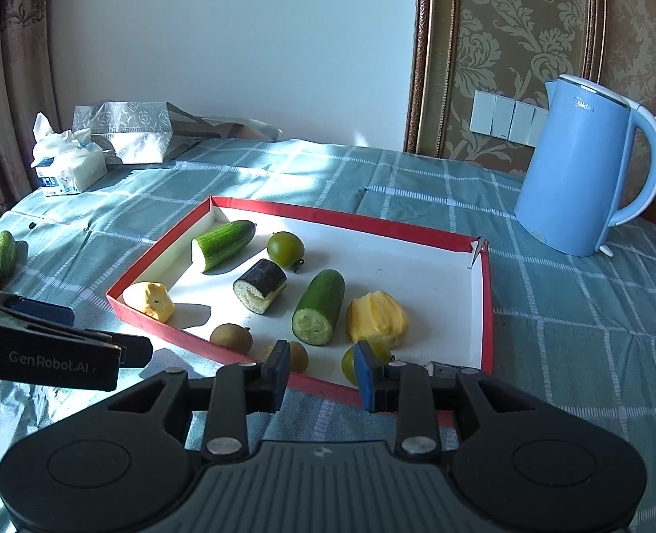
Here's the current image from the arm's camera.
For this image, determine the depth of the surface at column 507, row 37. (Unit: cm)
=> Roughly 45.9 cm
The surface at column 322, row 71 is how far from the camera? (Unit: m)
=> Roughly 0.635 m
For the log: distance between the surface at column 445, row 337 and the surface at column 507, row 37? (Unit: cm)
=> Roughly 59.4 cm
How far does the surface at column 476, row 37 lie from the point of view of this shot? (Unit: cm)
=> Roughly 47.9 cm
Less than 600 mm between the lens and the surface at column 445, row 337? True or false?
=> True
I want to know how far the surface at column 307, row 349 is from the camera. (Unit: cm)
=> Roughly 25.2 cm
